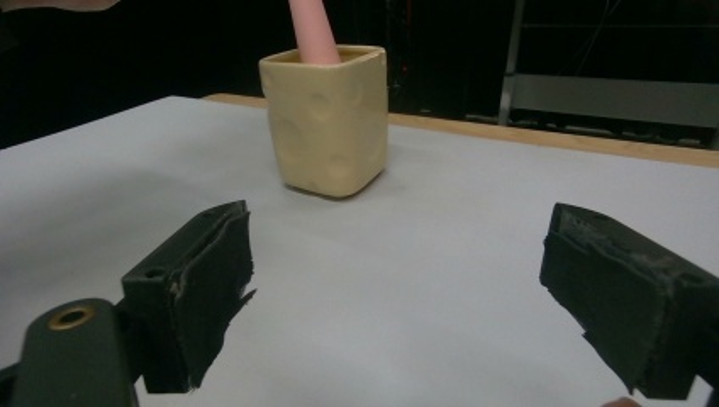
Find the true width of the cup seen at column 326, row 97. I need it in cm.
About 9.8 cm.

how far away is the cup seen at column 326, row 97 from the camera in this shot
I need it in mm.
Close to 262 mm.

